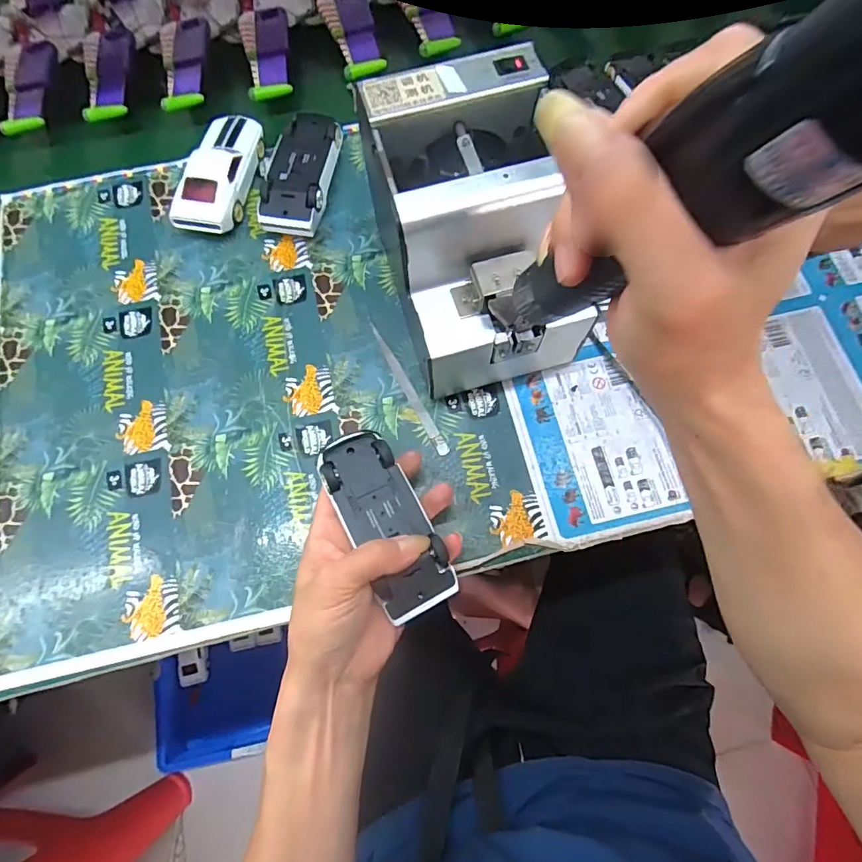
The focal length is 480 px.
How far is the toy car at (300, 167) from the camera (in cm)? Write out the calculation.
Edge pixels: (314, 113), (284, 234)
Real size ~ 11.8 cm
Size in pixels = sqrt((314 - 284)**2 + (234 - 113)**2) = 125 px
Depth = focal length * real size / size in pixels = 480 * 11.8 / 125 = 45.3 cm
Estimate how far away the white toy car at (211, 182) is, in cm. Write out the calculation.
Edge pixels: (240, 115), (200, 232)
Real size ~ 11.7 cm
Size in pixels = sqrt((240 - 200)**2 + (232 - 115)**2) = 124 px
Depth = focal length * real size / size in pixels = 480 * 11.7 / 124 = 45.3 cm
